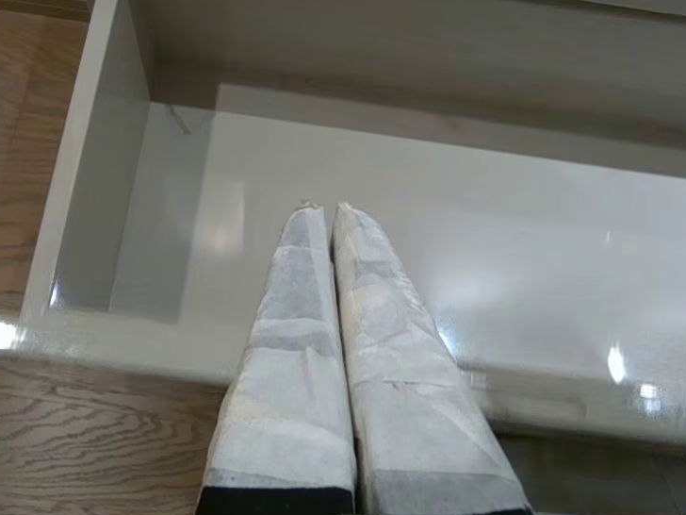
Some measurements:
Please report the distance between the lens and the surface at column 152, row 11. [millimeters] 488 millimeters from the camera.
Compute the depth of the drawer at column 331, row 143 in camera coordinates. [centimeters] About 59.3 centimeters.
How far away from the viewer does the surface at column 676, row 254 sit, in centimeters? Roughly 61.1 centimeters.
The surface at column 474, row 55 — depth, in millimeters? Its depth is about 514 millimeters.
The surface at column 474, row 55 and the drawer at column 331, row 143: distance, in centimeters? Roughly 15.2 centimeters.
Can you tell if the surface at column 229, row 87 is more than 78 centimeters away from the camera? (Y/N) N
